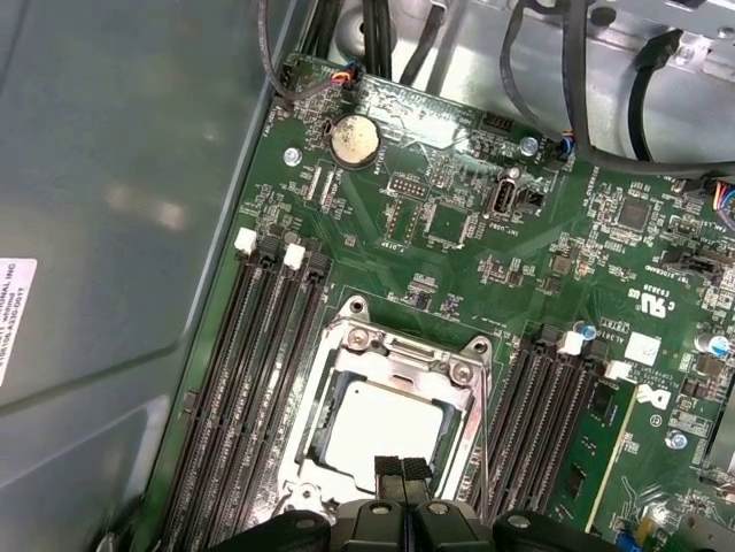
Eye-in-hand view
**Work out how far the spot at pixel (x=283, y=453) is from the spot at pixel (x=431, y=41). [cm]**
19.6 centimeters.

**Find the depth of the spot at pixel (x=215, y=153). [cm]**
16.5 centimeters.

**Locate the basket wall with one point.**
I can't spot any basket wall.

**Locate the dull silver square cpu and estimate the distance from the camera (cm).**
(x=384, y=428), 18.9 centimeters

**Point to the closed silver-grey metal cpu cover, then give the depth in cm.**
(x=396, y=360), 19.0 centimeters

